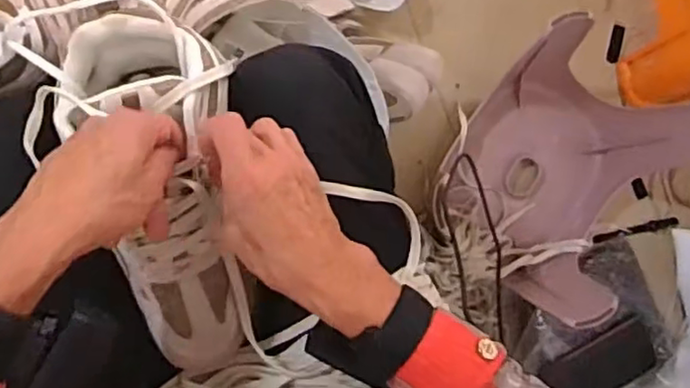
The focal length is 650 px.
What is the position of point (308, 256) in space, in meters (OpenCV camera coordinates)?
(-0.021, 0.036, 0.376)

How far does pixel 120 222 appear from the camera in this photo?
36.3 centimetres

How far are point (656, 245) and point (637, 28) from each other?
12.68 inches

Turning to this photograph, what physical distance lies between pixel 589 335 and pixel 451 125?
347 mm

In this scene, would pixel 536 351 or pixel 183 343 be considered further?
pixel 536 351

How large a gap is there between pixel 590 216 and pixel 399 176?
11.03 inches

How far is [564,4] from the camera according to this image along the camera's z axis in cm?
96.2

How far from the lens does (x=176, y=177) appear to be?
44.1 centimetres

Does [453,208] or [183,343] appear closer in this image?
[183,343]

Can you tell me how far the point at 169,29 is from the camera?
1.479 feet

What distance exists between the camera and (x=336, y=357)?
0.439 metres

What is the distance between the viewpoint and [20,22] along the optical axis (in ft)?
1.478

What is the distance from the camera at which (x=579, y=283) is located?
809 millimetres

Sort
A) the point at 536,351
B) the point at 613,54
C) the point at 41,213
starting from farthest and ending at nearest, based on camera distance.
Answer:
the point at 613,54, the point at 536,351, the point at 41,213

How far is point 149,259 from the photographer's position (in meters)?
0.454

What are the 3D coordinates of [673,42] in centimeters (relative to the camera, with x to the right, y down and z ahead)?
(43.8, -20.2, 85.6)

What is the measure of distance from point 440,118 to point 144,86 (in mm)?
567

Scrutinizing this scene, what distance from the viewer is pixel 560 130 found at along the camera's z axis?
0.970 meters

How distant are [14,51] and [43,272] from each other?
201mm

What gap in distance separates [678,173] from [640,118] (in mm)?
167

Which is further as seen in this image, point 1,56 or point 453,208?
point 453,208

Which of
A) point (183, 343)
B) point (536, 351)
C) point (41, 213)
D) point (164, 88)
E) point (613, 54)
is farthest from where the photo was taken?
point (613, 54)

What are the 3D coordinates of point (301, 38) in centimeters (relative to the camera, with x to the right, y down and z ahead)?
(-4.6, -16.6, 68.9)
